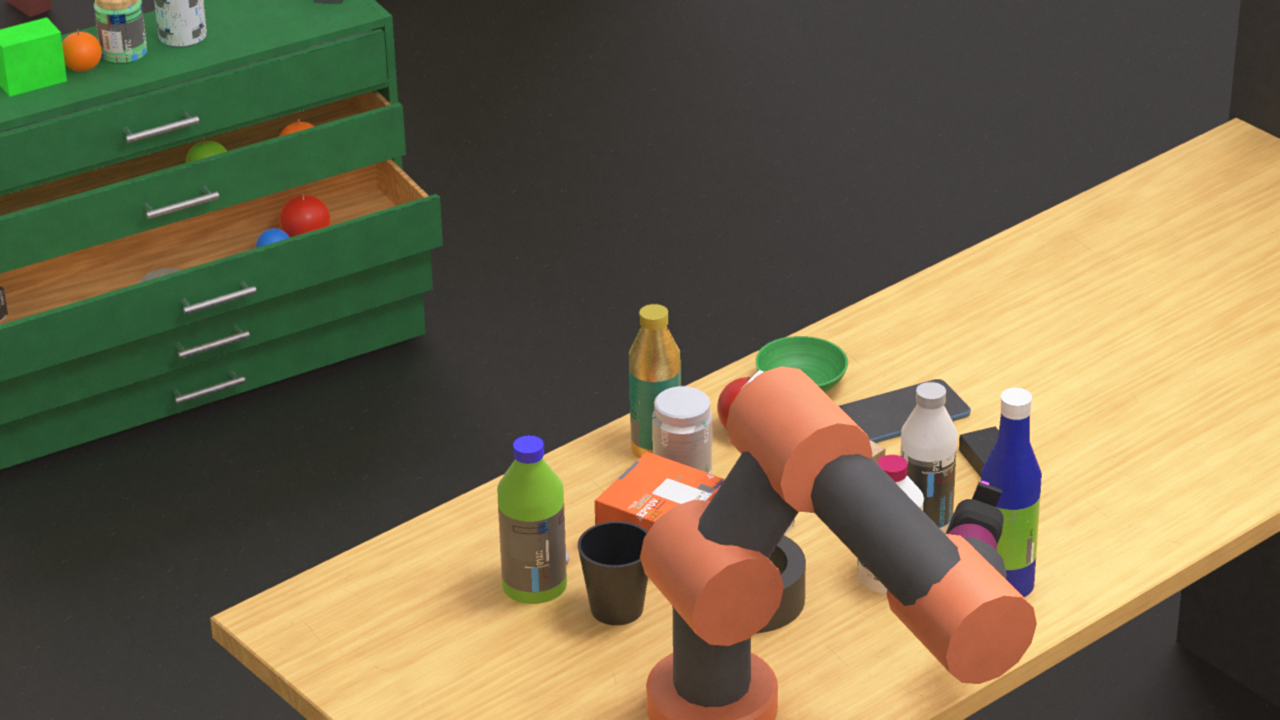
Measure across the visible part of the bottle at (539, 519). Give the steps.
True size ≈ 6.5 cm
Endpoints: (499, 521), (564, 518)
Size in the image = √((564 - 499)² + (521 - 518)²) = 65 px
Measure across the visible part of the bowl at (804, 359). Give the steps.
True size ≈ 9.5 cm
Endpoints: (764, 346), (844, 372)
Size in the image = √((844 - 764)² + (372 - 346)²) = 84 px
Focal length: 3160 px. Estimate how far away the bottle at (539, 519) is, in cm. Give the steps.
Depth = focal length × true size / size in the image = 3160 × 6.5 / 65 = 316.0 cm
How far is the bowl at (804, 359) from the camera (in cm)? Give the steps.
Depth = focal length × true size / size in the image = 3160 × 9.5 / 84 = 357.4 cm
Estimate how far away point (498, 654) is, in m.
3.145
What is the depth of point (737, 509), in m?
2.925
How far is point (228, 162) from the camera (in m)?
4.847
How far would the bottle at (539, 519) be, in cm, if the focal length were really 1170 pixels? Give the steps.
Depth = focal length × true size / size in the image = 1170 × 6.5 / 65 = 117.0 cm
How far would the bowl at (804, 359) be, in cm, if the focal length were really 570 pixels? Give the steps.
Depth = focal length × true size / size in the image = 570 × 9.5 / 84 = 64.5 cm
